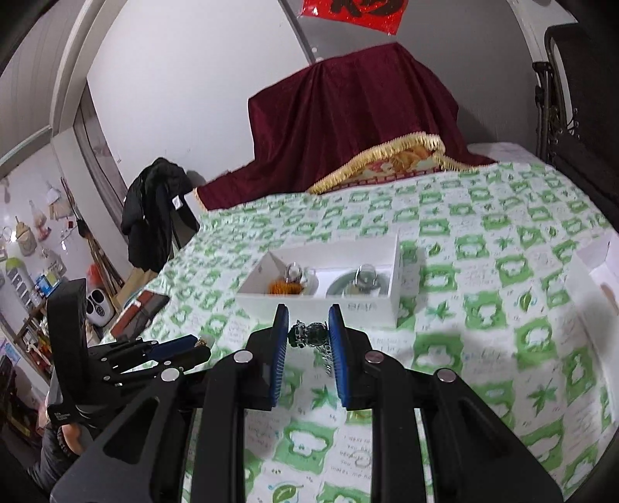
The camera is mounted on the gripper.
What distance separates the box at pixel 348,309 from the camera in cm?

21.4 cm

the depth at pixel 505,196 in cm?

28.4 cm

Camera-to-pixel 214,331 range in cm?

29.8 cm

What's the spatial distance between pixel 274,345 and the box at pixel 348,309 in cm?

14.0 cm

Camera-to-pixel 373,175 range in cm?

51.8 cm

